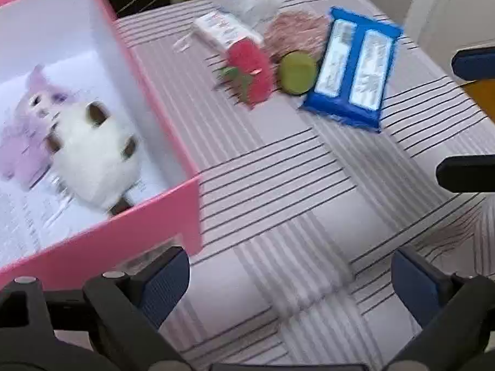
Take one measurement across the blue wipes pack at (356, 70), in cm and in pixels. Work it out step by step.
Real span ≈ 7.3 cm
Opposite edges: (322, 60), (386, 79)
Span in the image = √((386 − 322)² + (79 − 60)²) = 67 px
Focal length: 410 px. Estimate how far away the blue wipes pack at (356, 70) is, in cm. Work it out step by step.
Distance = focal length × real span ÷ span in the image = 410 × 7.3 ÷ 67 = 44.7 cm
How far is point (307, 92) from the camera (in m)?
0.429
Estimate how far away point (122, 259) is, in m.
0.240
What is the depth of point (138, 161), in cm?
31.4
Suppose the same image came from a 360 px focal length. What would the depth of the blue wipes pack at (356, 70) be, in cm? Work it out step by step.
Distance = focal length × real span ÷ span in the image = 360 × 7.3 ÷ 67 = 39.2 cm
